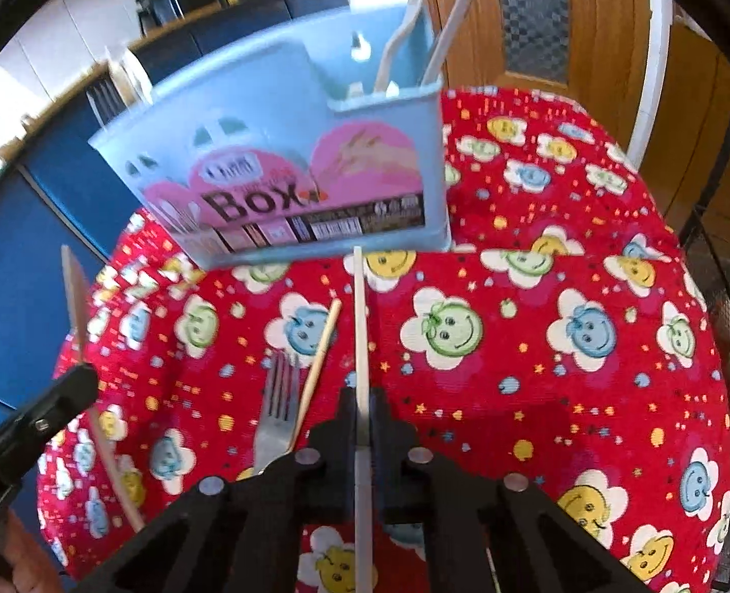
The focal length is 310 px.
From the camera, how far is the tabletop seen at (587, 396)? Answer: Looks like 0.111 m.
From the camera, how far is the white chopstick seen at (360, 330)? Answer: Looks like 0.144 m.
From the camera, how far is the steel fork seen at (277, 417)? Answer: Looks like 0.141 m.
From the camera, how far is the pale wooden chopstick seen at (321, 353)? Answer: Looks like 0.154 m.
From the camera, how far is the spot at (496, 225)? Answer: Looks like 0.190 m.
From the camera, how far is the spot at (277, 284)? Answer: Looks like 0.179 m.
